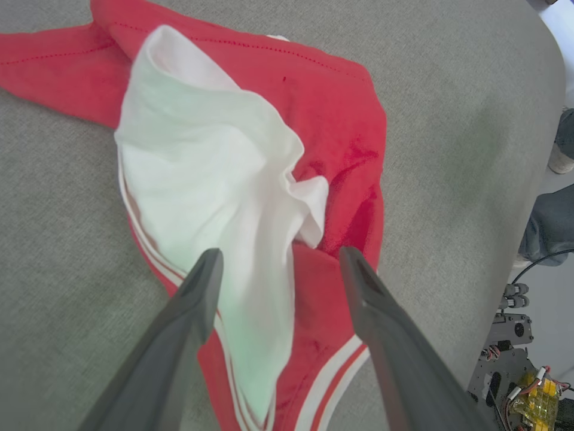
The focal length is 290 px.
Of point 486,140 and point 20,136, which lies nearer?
point 20,136

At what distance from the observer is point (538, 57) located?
35.4cm

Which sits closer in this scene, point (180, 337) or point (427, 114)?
point (180, 337)

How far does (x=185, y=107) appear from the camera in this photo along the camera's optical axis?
0.141 metres

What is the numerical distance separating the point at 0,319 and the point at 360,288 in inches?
6.77

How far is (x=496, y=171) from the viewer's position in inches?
11.38

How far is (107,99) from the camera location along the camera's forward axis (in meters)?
0.163

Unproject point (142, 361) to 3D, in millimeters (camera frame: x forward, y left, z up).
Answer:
(62, 31, -31)

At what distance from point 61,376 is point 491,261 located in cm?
32.3

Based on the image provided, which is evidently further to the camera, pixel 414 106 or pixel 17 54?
pixel 414 106

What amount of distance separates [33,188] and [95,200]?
32mm

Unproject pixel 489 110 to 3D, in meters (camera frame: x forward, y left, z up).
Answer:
(0.304, -0.214, 0.111)

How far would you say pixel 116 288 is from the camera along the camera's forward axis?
155 mm

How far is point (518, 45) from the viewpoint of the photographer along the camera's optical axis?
0.348 meters

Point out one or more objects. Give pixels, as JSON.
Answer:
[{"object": "garment", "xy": [347, 120]}]

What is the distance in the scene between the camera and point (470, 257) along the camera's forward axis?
25.5cm

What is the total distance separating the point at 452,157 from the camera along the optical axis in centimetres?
27.0

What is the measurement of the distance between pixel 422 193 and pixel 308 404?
0.592ft
